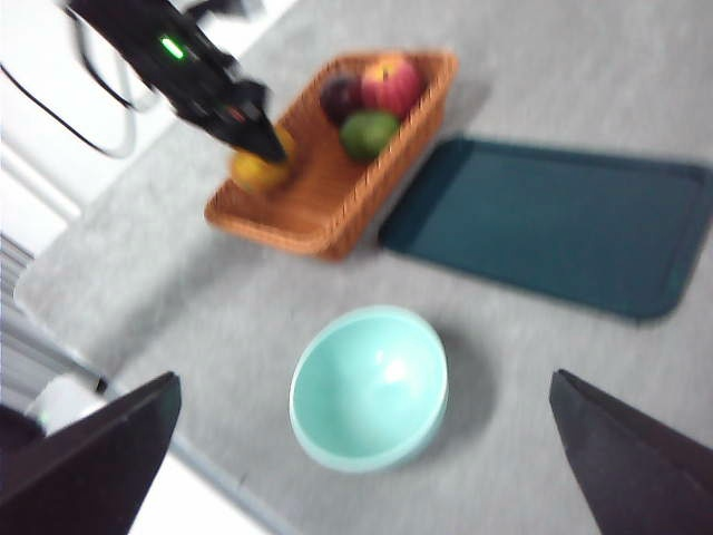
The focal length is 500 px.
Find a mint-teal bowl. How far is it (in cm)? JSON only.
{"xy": [370, 388], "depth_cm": 40.4}
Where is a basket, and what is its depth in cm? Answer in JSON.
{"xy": [334, 168], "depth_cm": 59.4}
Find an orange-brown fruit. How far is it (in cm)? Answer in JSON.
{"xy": [263, 171], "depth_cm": 56.0}
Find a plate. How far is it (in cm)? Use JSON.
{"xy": [547, 223], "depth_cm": 44.3}
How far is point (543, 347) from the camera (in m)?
0.383
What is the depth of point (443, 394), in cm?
33.1
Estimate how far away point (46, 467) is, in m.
0.080
